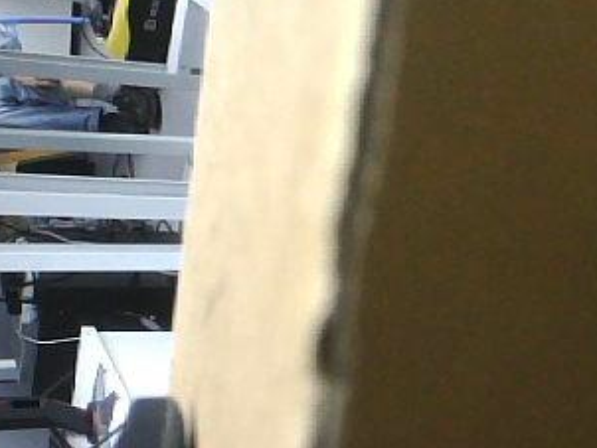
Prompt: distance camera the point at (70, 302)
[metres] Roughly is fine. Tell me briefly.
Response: 2.0 m from the camera.

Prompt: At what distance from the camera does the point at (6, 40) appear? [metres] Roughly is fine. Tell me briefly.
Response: Estimated at 3.4 m.

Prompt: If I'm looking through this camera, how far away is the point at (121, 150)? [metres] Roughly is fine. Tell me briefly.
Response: The depth is 2.7 m.

